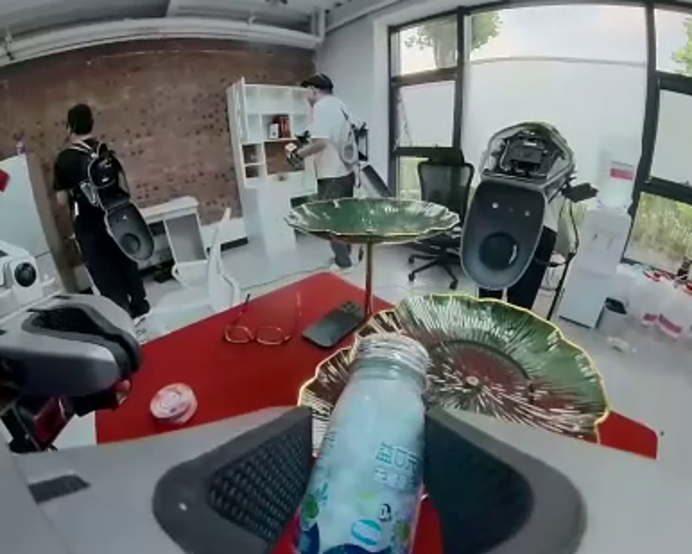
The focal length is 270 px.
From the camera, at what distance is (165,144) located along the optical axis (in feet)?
8.503

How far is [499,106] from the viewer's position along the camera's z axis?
6.894ft

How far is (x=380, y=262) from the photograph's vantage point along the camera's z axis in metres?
2.832

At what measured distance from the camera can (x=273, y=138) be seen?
3.125 m

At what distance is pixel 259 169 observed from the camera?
3211 millimetres

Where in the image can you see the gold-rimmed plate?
(508, 370)

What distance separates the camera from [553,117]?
177.6cm

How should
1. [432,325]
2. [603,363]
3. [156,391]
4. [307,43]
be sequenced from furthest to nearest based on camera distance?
[307,43]
[603,363]
[156,391]
[432,325]

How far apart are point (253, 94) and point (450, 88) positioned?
7.320 ft

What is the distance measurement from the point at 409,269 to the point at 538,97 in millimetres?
2050

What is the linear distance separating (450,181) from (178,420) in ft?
8.469

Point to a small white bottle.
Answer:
(366, 465)

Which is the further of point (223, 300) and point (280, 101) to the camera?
point (280, 101)

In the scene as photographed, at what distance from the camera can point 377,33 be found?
2.481 meters

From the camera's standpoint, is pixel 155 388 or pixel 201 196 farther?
pixel 201 196

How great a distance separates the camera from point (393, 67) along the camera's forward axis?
9.004 ft

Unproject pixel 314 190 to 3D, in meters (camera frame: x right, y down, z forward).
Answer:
(-0.404, -1.083, 3.332)

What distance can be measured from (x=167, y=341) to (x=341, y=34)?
155.30 inches

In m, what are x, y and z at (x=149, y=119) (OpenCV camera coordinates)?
(-2.163, -1.692, 2.378)
